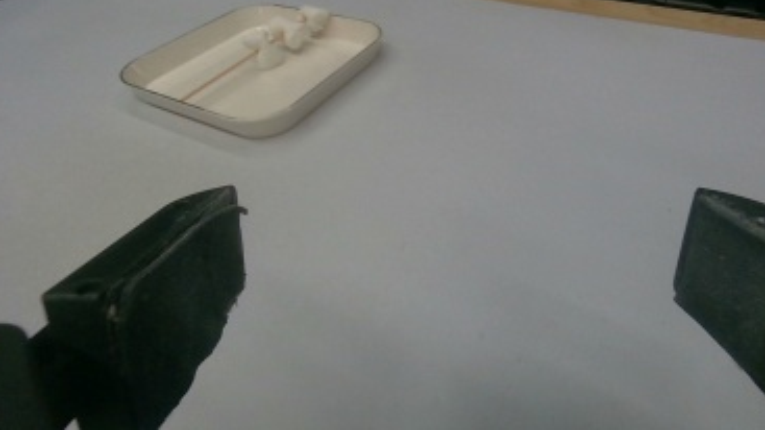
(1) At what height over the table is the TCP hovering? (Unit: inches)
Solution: The tips are 3.3 inches up.
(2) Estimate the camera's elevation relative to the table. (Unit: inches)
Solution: It's 6.5 inches up.
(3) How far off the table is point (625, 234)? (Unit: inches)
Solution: Its height is 0.0 inches.
